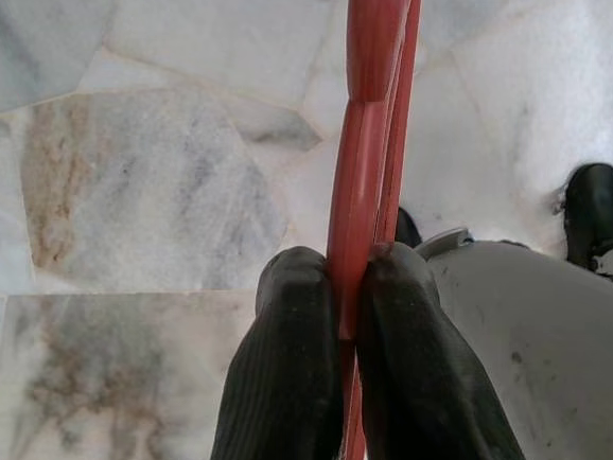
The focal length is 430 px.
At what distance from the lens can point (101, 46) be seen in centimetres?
65.6

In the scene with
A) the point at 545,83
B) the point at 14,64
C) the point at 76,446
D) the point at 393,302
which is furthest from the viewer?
the point at 76,446

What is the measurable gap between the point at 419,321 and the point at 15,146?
31.76 inches

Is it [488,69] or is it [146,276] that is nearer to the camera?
[488,69]

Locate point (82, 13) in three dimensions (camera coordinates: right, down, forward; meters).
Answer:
(-0.337, -0.326, 0.653)

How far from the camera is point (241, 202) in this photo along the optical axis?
0.67 meters

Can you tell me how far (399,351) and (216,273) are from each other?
64.5 cm

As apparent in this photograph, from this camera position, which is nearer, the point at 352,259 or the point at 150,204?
the point at 352,259

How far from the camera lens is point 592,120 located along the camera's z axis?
592 millimetres

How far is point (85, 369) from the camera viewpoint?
73.7cm

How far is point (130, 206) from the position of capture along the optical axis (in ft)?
2.25

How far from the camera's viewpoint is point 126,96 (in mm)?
663

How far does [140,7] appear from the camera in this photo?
64.3 cm

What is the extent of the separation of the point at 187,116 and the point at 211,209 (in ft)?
0.48

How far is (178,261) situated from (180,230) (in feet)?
0.16

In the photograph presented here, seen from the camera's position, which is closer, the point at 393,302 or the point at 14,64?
the point at 393,302

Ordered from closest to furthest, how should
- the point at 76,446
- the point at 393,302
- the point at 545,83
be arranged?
the point at 393,302, the point at 545,83, the point at 76,446

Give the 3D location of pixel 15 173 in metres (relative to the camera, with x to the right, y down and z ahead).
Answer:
(-0.471, -0.092, 0.701)

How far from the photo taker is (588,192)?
0.59 meters

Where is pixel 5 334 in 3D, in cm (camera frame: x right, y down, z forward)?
(-52.0, 18.1, 74.5)

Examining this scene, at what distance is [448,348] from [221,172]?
2.058 feet

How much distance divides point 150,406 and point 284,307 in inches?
30.29

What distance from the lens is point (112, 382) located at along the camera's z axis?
73.4cm
